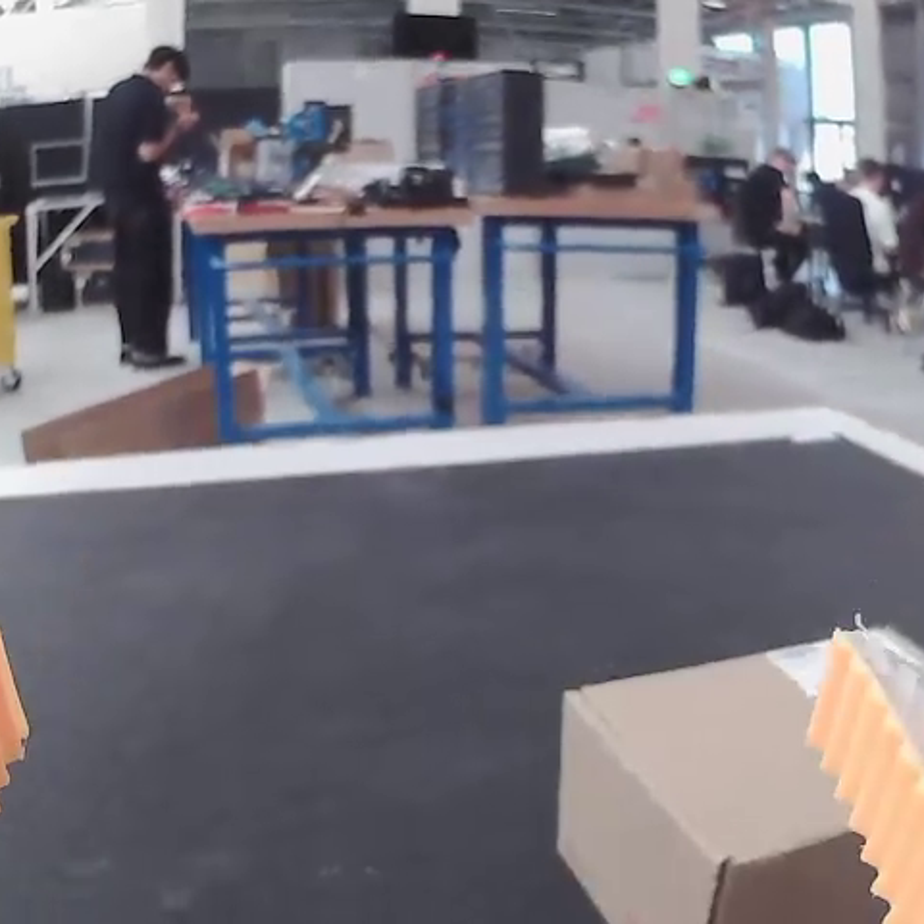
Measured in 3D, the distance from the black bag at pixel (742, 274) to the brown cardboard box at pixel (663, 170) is 4435 mm.
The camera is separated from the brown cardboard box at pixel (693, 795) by 352 mm.
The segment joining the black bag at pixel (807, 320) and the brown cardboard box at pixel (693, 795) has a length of 6442 mm.
